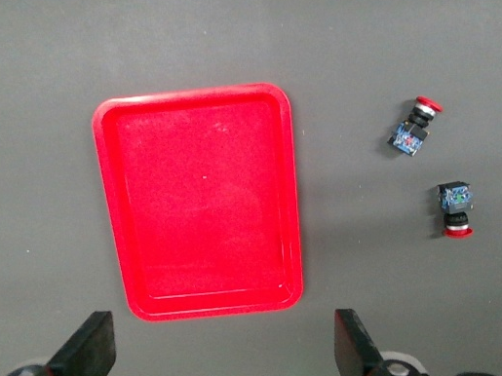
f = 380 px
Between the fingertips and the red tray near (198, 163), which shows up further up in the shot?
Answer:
the red tray near (198, 163)
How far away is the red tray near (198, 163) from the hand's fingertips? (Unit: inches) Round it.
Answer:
16
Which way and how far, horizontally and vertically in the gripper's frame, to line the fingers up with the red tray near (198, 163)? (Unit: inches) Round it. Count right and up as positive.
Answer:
(-3, 3)
